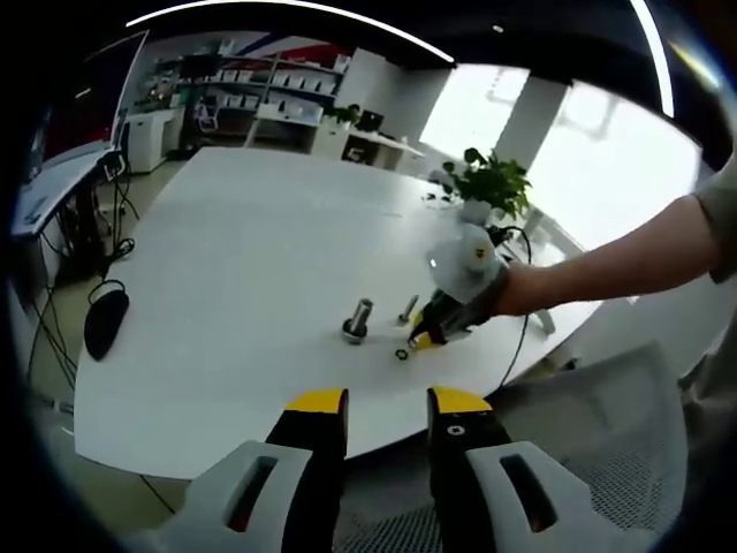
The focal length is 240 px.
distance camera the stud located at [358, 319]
314 mm
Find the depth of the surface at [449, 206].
1119 mm
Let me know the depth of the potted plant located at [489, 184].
925 mm
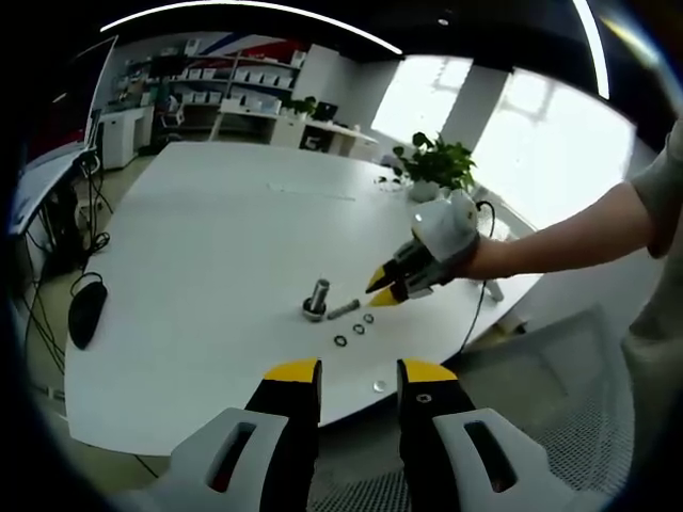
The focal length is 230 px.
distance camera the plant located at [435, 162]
929 mm
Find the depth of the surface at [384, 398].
264 mm
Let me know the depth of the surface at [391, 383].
283 mm
